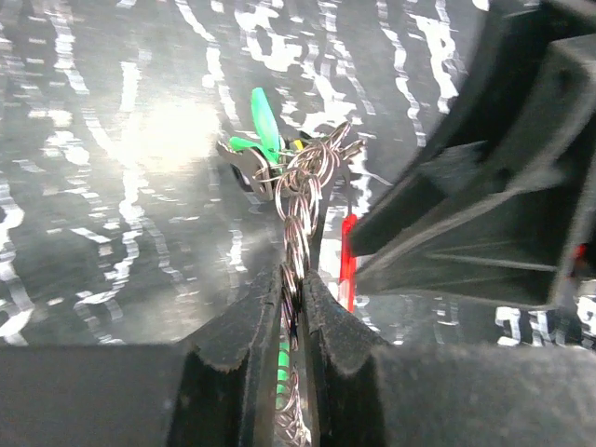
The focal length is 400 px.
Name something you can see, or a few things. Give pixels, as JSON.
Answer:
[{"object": "keyring", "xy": [305, 186]}]

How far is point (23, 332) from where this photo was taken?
0.707 ft

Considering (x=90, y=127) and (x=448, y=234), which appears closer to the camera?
(x=448, y=234)

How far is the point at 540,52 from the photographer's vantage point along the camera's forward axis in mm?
141

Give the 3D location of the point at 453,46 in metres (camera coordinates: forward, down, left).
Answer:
(0.312, -0.138, -0.121)

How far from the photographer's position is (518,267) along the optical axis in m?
0.151

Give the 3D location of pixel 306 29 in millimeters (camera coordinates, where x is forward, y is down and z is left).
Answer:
(267, -129, -6)

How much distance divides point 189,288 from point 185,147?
8.6 centimetres

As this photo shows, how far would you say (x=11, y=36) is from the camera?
8.13 inches

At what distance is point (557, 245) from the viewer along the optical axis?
0.140m

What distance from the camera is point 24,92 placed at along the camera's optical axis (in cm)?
21.0

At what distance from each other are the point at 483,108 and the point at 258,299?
0.118 meters

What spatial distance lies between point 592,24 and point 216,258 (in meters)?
0.209

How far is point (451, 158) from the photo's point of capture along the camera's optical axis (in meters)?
0.172

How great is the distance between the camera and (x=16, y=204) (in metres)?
0.211

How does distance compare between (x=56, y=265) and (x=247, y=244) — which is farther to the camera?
(x=247, y=244)

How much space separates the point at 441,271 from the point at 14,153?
221 millimetres

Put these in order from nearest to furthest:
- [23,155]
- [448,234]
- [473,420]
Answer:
[473,420], [448,234], [23,155]
